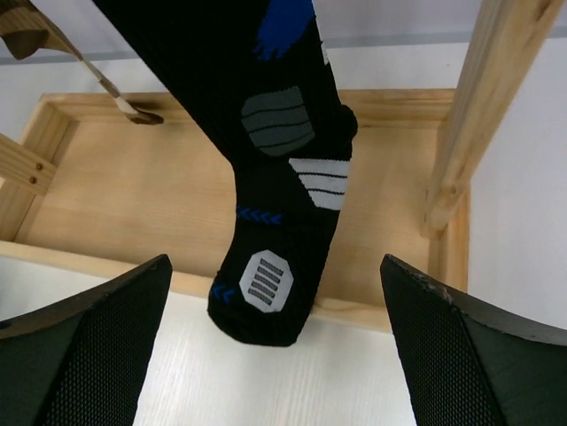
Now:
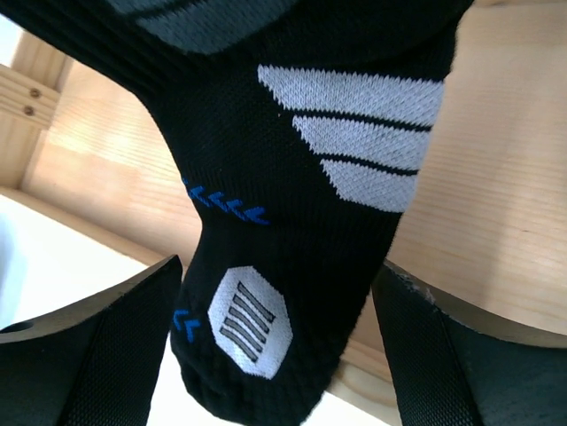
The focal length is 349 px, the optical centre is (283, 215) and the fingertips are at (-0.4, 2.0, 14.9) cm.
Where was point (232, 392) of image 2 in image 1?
[258, 325]
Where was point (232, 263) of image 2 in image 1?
[256, 250]
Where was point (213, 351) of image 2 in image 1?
[243, 305]
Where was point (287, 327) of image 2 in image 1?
[290, 276]
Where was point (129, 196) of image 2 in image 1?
[134, 239]
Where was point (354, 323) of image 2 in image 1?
[322, 271]
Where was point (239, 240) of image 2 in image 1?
[262, 235]
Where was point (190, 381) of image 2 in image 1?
[228, 326]
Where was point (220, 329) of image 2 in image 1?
[248, 290]
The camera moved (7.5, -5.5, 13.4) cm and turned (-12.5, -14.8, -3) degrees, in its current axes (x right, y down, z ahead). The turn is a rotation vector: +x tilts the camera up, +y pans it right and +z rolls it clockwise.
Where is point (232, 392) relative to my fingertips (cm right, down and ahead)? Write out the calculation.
In image 1: (258, 325)
Lens distortion: small
Without the rotation = (258, 325) rotated by (12.5, 14.8, 3) degrees = (345, 247)
Disparity in y = 247 - 392 = -145 px
Pixels from centre = 247 - 215 = 32 px
Depth = (focal length * move down - pixels from centre * move ahead) / disparity = (349 * (-5.5) - 32 * 13.4) / (-145) = (-1919.5 - 428.8) / (-145) = -2348.3 / (-145) = 16.2 cm
Right of the camera = (x - centre x) * depth / focal length = (232 - 283) * 16.2 / 349 = -2.4 cm
Down from the camera = (y - centre y) * depth / focal length = (392 - 215) * 16.2 / 349 = 8.2 cm
From the fingertips = (right, down, depth) - fingertips = (-2.4, 8.2, 16.2) - (-0.4, 2.0, 14.9) = (-2.0, 6.2, 1.3) cm
Would closing now pinch that exact spot? no
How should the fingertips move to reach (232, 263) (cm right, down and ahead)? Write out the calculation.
In image 1: (256, 250)
Lens distortion: small
Without the rotation = (256, 250) rotated by (12.5, 14.8, 3) degrees = (347, 174)
Disparity in x = 347 - 232 = 115 px
Pixels from centre = 347 - 283 = 64 px
Depth = (focal length * move right - pixels from centre * move ahead) / disparity = (349 * 7.5 - 64 * 13.4) / 115 = (2617.5 - 857.6) / 115 = 1759.9 / 115 = 15.3 cm
Right of the camera = (x - centre x) * depth / focal length = (232 - 283) * 15.3 / 349 = -2.2 cm
Down from the camera = (y - centre y) * depth / focal length = (263 - 215) * 15.3 / 349 = 2.1 cm
From the fingertips = (right, down, depth) - fingertips = (-2.2, 2.1, 15.3) - (-0.4, 2.0, 14.9) = (-1.8, 0.1, 0.4) cm
Would closing now pinch that exact spot? yes
